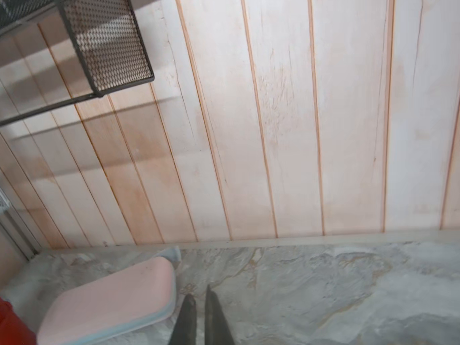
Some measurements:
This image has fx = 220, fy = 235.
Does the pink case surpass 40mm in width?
yes

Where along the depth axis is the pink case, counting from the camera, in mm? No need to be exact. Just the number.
278

